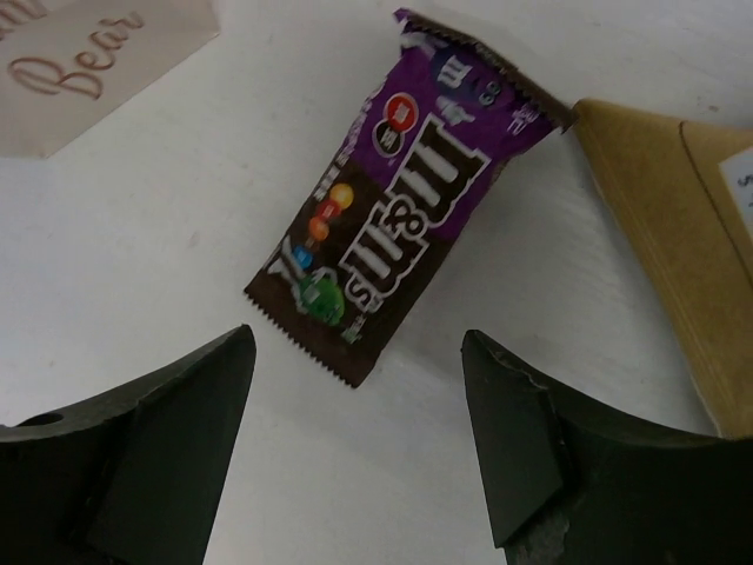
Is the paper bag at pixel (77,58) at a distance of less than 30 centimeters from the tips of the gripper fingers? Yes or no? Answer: Yes.
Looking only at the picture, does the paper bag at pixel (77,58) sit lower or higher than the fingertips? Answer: Higher.
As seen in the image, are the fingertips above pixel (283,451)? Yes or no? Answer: Yes.
